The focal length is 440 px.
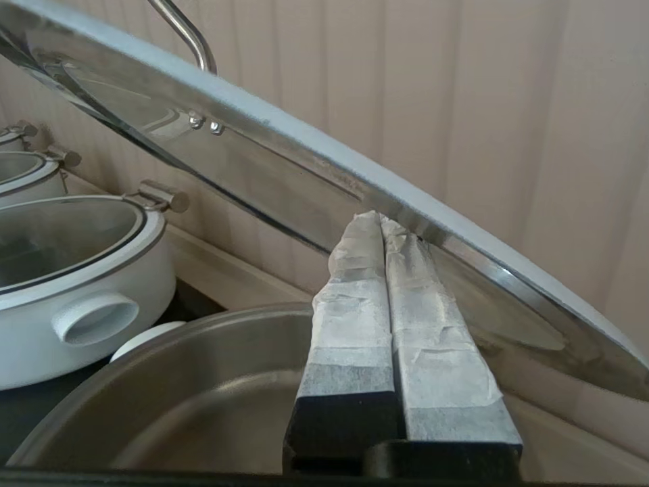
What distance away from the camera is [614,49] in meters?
0.256

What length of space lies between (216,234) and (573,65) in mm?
576

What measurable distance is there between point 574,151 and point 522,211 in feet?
0.199

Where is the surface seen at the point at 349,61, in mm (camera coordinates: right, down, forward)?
(24, -169, 401)

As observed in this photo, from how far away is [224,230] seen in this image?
70.5 cm

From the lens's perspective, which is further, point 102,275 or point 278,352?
point 102,275

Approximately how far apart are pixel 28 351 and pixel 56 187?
50.5 centimetres

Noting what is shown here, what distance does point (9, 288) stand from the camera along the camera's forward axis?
45.8 cm

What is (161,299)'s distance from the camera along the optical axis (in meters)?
0.571

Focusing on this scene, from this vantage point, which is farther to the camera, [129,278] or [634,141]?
[129,278]

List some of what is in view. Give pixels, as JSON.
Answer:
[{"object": "lid", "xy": [237, 156]}]

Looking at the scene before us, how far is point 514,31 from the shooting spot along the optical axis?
0.959ft

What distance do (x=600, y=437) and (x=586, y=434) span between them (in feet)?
0.037

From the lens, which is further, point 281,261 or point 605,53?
point 281,261

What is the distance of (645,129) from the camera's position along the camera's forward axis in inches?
10.18

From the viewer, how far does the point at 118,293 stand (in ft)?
1.646

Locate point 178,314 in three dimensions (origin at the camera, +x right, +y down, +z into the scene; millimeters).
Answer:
(-193, 93, 582)

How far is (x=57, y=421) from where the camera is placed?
0.301 metres
